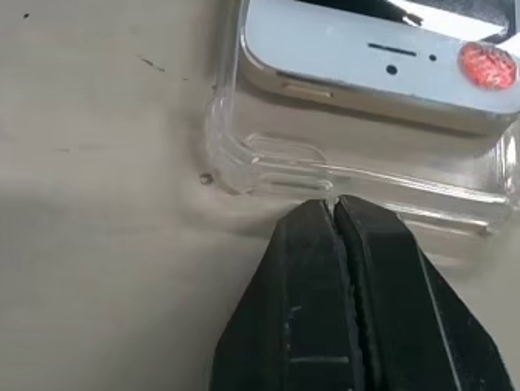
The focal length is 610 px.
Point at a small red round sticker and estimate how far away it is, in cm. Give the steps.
Position in the image: (488, 64)
Opposite edges: (459, 62), (517, 72)
Apparent size = sqrt((517 - 459)**2 + (72 - 62)**2) = 59 px
Real size ~ 1.2 cm
Depth = focal length * real size / apparent size = 610 * 1.2 / 59 = 12.4 cm
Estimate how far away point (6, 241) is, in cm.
9.4
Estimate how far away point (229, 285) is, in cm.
9.6
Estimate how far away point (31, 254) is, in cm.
9.4
